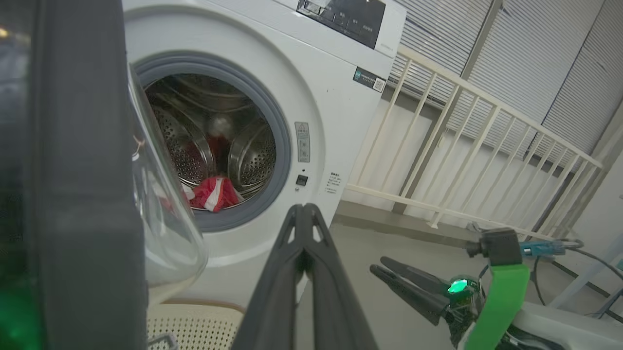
Which is farther from the spot the photo was taken from, the white railing @ (x=462, y=161) or the spot at pixel (x=309, y=137)? Answer: the white railing @ (x=462, y=161)
Let me check the distance from the spot at pixel (x=461, y=188) to the white railing @ (x=462, y=161). Answer: about 194 mm
Of the two, the spot at pixel (x=518, y=114) and the spot at pixel (x=368, y=248), which is closest to the camera? Answer: the spot at pixel (x=368, y=248)
Estimate the distance from the camera to the spot at pixel (x=271, y=191). Answer: about 475 mm
camera to the spot at pixel (x=461, y=188) longer than camera to the spot at pixel (x=343, y=243)? (Y/N) Answer: Y
